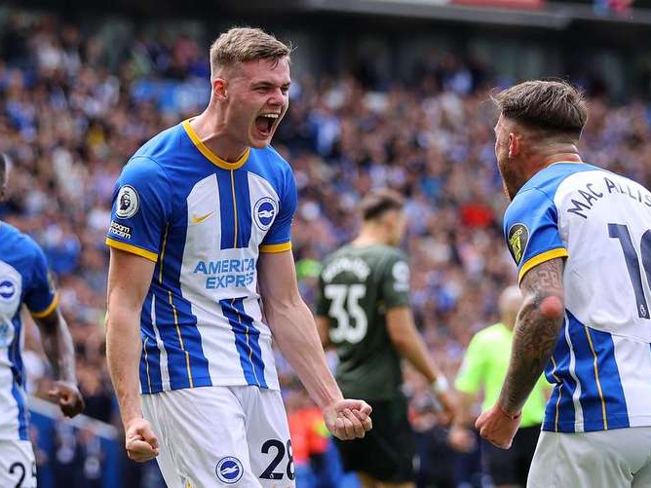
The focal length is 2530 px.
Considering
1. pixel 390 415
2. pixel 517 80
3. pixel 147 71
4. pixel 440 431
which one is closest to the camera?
pixel 390 415

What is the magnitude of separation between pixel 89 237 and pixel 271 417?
984 inches

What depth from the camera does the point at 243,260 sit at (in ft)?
33.8

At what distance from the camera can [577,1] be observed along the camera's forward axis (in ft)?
187

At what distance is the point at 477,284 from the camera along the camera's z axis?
144 ft

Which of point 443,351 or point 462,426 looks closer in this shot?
point 462,426

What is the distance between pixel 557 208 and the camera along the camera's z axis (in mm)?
9048

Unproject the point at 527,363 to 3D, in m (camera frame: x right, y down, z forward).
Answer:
(0.70, 0.42, 8.76)

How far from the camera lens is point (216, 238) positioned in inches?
398

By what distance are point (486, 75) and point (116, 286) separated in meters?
50.8

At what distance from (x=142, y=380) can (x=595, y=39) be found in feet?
184

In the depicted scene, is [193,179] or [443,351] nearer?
[193,179]

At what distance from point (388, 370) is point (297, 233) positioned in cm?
2262

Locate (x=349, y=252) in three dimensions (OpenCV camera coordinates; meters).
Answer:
(0.17, 0.06, 17.94)

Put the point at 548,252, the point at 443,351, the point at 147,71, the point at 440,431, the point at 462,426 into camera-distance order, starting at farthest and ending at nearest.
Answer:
the point at 147,71 → the point at 443,351 → the point at 440,431 → the point at 462,426 → the point at 548,252

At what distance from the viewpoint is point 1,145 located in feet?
116

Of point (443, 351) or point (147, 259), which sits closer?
point (147, 259)

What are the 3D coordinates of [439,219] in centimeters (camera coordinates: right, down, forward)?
(212, -46, 4725)

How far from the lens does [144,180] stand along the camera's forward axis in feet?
32.2

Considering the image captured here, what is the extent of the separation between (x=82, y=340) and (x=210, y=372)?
20.4m

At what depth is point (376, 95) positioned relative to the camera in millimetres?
55782

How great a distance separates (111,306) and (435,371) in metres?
8.09

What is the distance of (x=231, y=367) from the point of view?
32.8 ft
